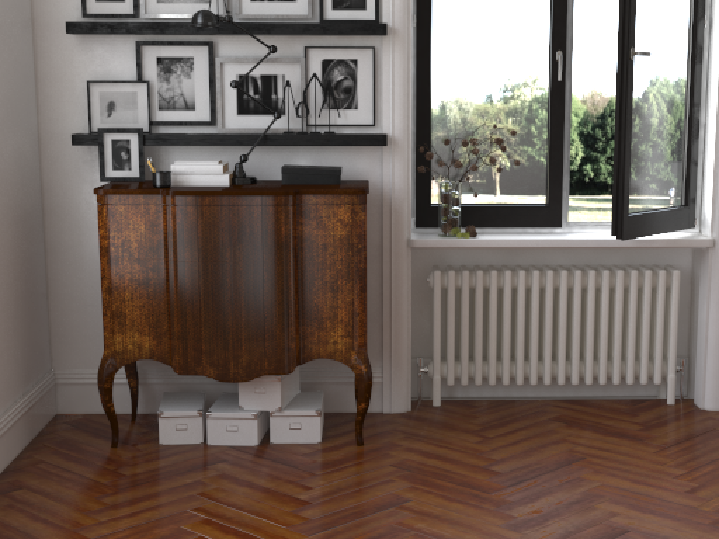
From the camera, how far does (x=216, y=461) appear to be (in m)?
5.60

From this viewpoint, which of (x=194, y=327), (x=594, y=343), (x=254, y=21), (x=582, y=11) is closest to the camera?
(x=194, y=327)

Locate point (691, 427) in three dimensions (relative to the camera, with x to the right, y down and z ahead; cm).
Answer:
(165, 78, 609)

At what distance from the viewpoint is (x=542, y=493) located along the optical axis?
16.8 feet

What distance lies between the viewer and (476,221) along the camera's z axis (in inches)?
258

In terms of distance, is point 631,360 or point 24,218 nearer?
point 24,218

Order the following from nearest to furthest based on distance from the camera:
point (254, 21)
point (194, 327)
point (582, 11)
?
point (194, 327) → point (254, 21) → point (582, 11)

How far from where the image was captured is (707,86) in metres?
6.45

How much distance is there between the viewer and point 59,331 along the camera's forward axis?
6.38 meters

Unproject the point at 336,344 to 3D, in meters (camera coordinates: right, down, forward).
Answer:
(-0.11, 0.35, 5.73)

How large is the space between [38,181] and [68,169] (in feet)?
0.51

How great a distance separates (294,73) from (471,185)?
3.64 feet

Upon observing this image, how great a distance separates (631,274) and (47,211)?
2.99 m

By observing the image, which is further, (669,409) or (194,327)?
(669,409)

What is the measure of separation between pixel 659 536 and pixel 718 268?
2098 millimetres

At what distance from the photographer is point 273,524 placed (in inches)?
188

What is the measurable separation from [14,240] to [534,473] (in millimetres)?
2589

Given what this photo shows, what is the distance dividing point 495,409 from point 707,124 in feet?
6.05

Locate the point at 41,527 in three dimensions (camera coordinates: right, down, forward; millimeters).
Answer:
(-1218, 989, 4780)

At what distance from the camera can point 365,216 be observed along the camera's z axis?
5.69m

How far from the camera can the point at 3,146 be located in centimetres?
564

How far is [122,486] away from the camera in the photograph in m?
5.26
